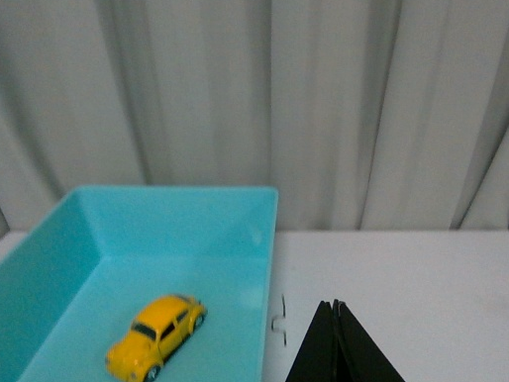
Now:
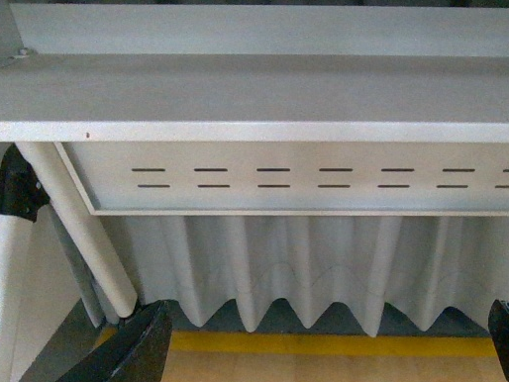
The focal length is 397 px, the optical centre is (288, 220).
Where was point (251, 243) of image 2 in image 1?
hidden
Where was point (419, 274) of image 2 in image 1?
hidden
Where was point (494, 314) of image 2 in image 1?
on the gripper
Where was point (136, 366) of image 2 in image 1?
on the gripper
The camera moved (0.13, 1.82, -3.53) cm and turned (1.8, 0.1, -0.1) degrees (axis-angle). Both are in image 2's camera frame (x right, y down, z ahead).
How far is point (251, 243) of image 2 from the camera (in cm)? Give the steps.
Same point in image 1: hidden, so can't triangulate
Depth ≈ 70.1 cm
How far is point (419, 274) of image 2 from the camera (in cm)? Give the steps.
Same point in image 1: hidden, so can't triangulate
Depth ≈ 76.0 cm
